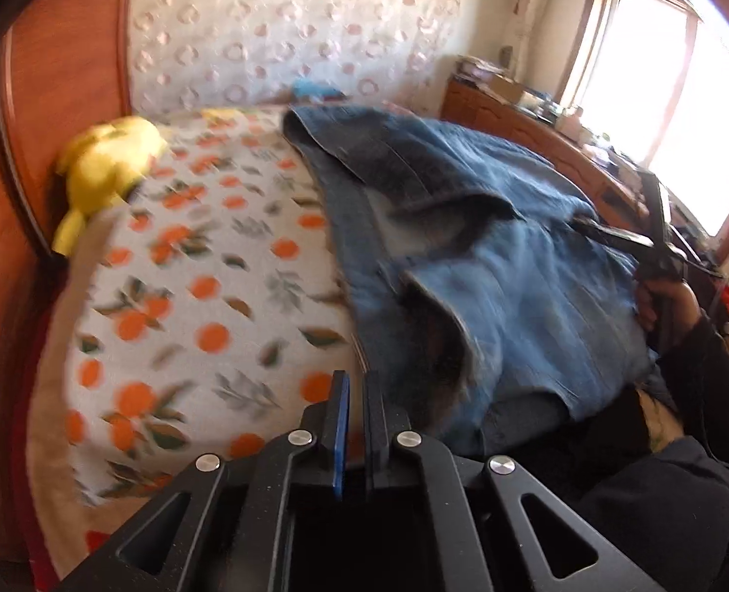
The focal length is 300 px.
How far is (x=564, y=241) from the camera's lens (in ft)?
0.934

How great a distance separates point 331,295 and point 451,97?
92.33 inches

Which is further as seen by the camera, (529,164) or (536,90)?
(536,90)

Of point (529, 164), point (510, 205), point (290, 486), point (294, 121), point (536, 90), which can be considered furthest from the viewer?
point (536, 90)

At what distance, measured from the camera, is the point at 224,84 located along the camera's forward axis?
1.400 m

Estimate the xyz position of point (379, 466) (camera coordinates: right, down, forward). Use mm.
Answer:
(4, 44, 69)

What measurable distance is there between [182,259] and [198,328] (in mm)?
63

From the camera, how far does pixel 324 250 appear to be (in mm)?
215

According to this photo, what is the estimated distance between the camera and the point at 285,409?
0.138 meters

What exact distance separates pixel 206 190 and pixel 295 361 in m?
0.195

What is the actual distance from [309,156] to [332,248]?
14.6cm

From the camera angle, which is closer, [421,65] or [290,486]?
[290,486]

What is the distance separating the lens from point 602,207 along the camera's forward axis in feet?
3.373

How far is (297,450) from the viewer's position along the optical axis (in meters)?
0.069

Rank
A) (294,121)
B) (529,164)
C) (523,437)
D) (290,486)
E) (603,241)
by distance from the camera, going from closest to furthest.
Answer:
(290,486), (523,437), (603,241), (294,121), (529,164)

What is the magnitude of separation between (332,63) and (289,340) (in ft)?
6.870

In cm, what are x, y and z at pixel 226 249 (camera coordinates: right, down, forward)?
(-9.9, -3.4, 19.8)

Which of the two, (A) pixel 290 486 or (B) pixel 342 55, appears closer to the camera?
(A) pixel 290 486

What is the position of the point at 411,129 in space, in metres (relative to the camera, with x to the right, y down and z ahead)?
(0.052, -0.183, 0.289)

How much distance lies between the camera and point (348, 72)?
1607 millimetres

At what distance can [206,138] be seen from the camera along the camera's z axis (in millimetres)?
317

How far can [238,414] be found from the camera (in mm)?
130

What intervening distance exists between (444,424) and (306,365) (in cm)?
7.8
